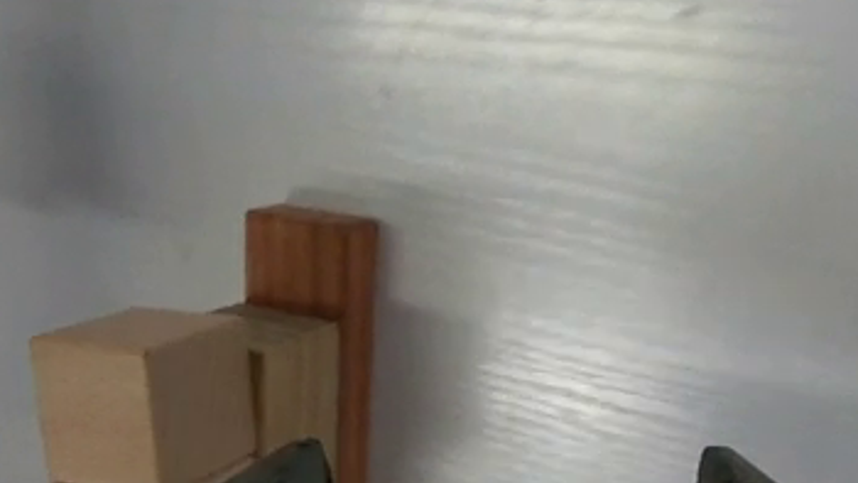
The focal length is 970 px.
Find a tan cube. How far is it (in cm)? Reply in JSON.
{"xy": [143, 391], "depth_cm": 17.7}
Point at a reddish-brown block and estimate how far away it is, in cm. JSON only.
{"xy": [312, 258], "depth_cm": 22.9}
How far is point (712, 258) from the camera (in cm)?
20.8
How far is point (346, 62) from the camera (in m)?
0.23
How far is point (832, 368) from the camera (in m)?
0.20
